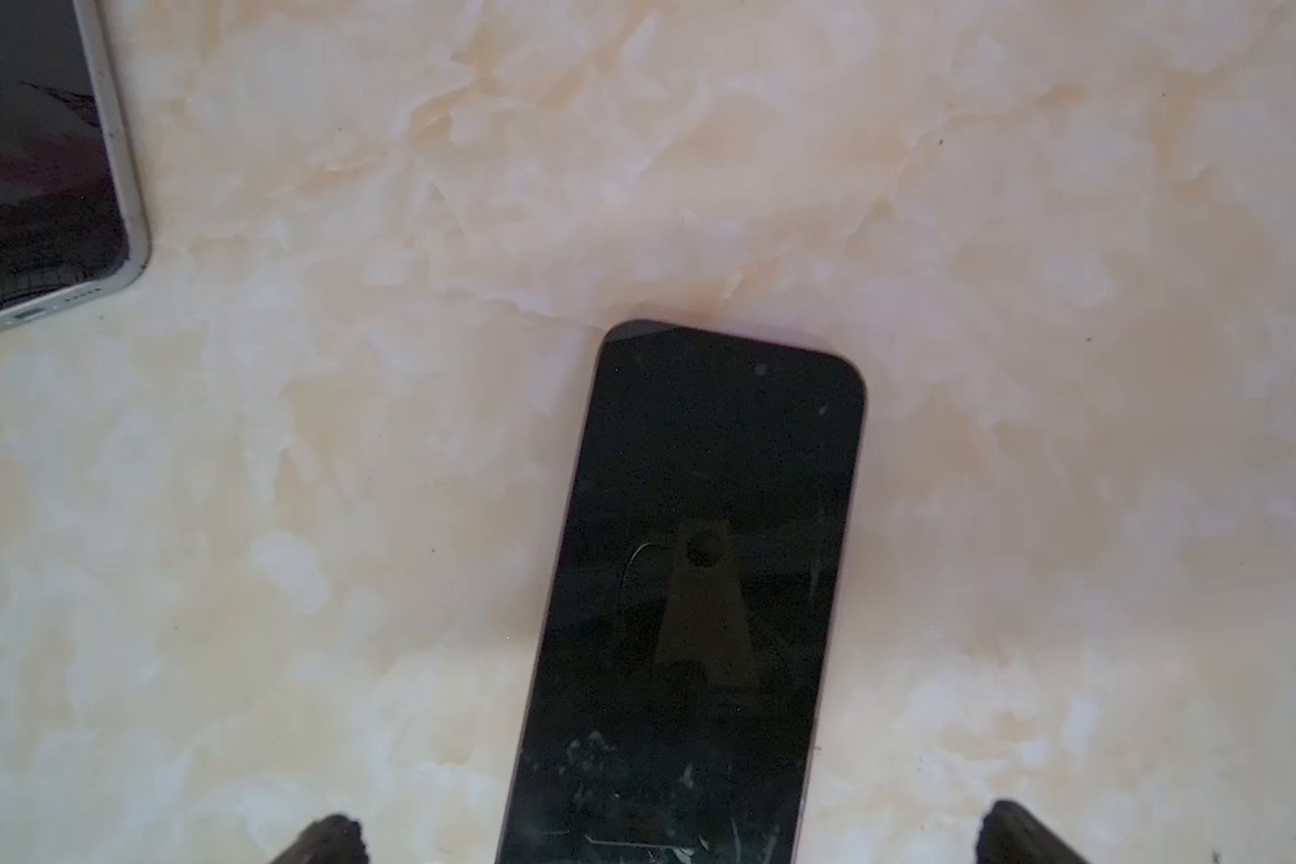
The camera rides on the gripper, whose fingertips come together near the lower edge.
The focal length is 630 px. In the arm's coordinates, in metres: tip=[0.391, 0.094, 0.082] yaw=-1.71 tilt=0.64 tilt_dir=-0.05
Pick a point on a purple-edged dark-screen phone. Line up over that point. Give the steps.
Purple-edged dark-screen phone: pixel (681, 649)
Going straight down, the gripper lands at: (677, 746)
Offset right in the picture ≈ 0.001 m
Offset up in the picture ≈ 0.021 m
Picture right, in the arm's axes = (cos(yaw), sin(yaw)) = (cos(-1.71), sin(-1.71)) = (-0.139, -0.990)
Picture up, in the arm's axes = (-sin(yaw), cos(yaw)) = (0.990, -0.139)
Move = offset right · picture right + offset up · picture up = 0.001 · (-0.139, -0.990) + 0.021 · (0.990, -0.139) = (0.021, -0.004) m
Goal = tip + move = (0.391, 0.094) + (0.021, -0.004) = (0.412, 0.090) m
Length of the move = √(0.021² + (-0.004)²) = 0.021 m
Lined up before the move (within 0.02 m)? 0.021 ≥ 0.02, so no
